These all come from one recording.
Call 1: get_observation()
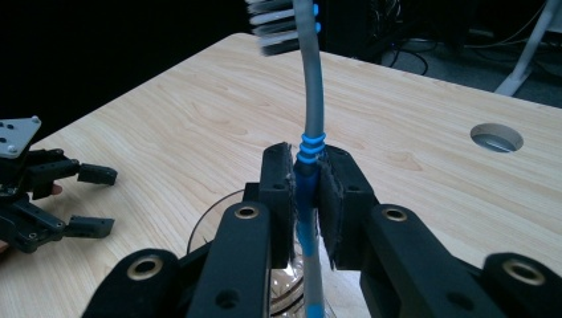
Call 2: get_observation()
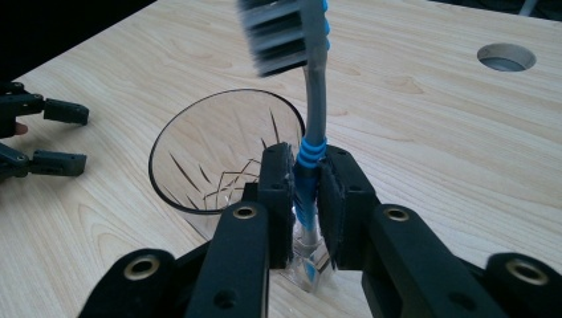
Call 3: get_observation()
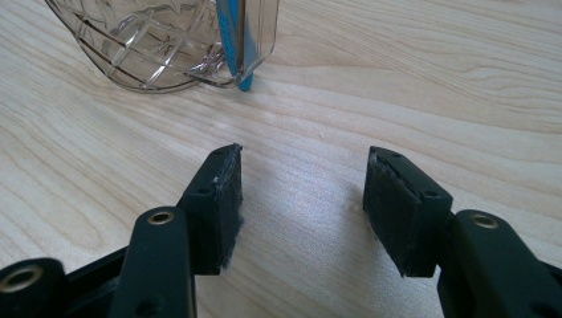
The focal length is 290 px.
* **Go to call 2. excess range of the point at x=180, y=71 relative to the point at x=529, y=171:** 6.2 in
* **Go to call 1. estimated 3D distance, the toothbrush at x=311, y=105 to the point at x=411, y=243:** 1.9 in
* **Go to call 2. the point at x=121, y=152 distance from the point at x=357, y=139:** 9.2 in
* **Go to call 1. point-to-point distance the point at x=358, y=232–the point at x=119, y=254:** 11.5 in
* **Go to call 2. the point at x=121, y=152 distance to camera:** 11.6 in
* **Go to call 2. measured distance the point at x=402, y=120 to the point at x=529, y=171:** 3.9 in
